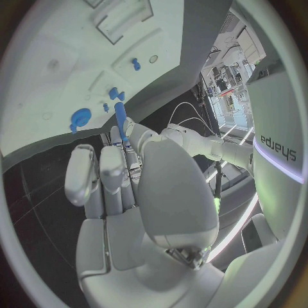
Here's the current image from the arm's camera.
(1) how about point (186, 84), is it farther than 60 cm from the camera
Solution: no
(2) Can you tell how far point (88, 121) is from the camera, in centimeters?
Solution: 25.4
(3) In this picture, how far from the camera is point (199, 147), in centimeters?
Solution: 38.5
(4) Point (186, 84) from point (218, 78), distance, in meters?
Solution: 2.996
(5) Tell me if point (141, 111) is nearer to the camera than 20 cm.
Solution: no
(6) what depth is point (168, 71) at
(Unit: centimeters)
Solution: 24.5
